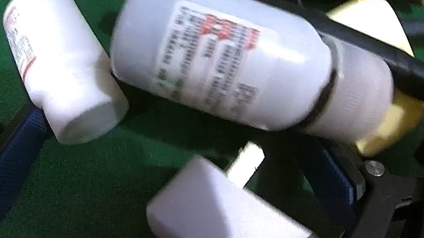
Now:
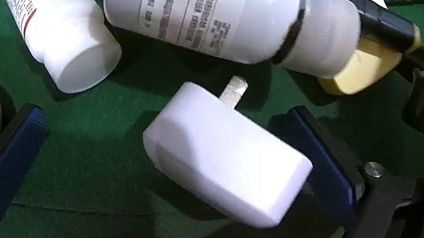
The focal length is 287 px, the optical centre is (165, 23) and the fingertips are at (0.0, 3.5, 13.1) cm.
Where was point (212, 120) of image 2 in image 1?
[220, 200]
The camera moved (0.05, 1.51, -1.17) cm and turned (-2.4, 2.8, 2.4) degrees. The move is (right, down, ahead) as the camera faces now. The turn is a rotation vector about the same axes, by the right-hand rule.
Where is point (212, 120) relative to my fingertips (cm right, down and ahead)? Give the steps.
Same point in image 1: (220, 200)
Lens distortion: too large to triangulate
Depth by eye ≈ 7.4 cm
Right of the camera = (x - centre x) × depth / focal length = (212 - 165) × 7.4 / 287 = 1.2 cm
Down from the camera = (y - centre y) × depth / focal length = (120 - 23) × 7.4 / 287 = 2.5 cm
Offset = (right, down, depth) - fingertips = (1.2, 2.5, 7.4) - (0.0, 3.5, 13.1) = (1.2, -1.0, -5.7) cm
Is that point where the fingertips would close? no
